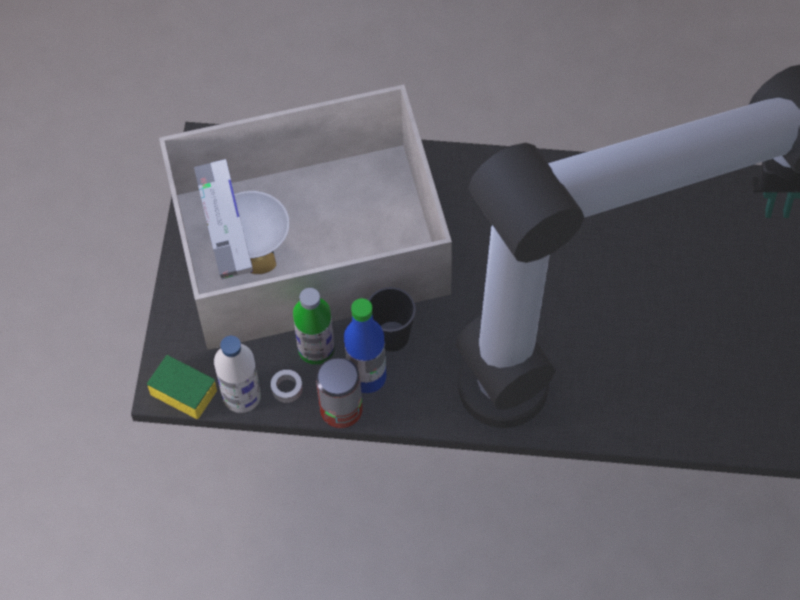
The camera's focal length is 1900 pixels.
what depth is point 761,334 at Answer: Approx. 9.9 feet.
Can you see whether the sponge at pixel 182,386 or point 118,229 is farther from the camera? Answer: Point 118,229.
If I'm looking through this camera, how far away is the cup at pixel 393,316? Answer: Approx. 9.9 feet.
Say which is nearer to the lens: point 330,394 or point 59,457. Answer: Point 330,394.
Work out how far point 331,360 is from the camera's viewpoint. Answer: Approx. 9.4 feet.
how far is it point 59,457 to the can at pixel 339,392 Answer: Approx. 3.4 feet.
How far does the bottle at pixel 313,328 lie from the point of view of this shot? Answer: Approx. 9.5 feet.
